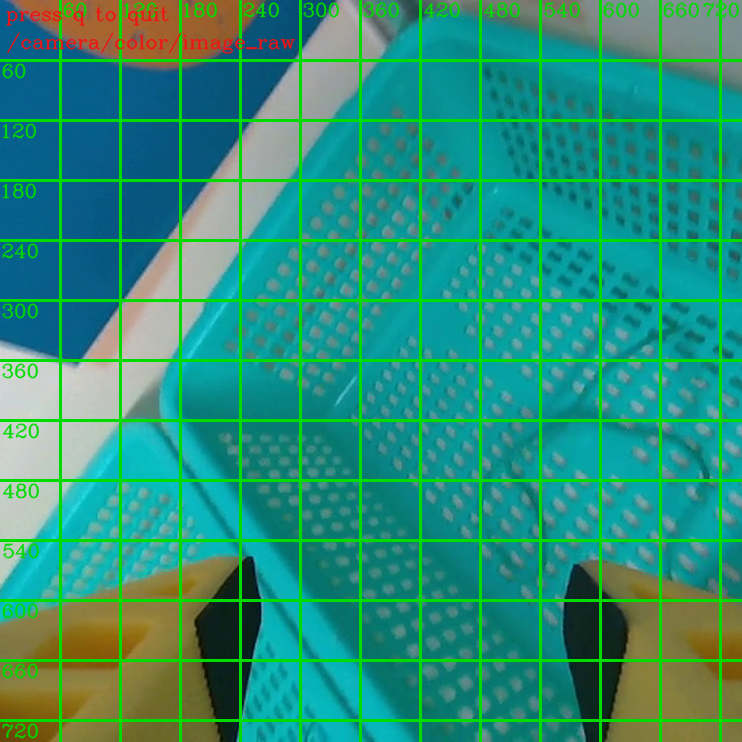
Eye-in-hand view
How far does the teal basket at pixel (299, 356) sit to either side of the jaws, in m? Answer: Probably 0.068 m left.
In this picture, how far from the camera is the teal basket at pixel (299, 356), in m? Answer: Looks like 0.373 m.
